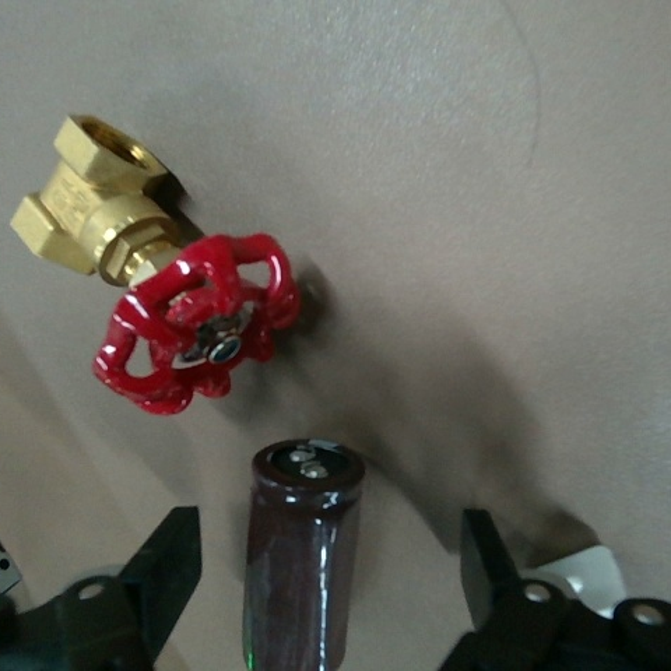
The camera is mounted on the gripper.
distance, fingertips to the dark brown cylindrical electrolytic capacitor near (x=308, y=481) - 4.1 cm
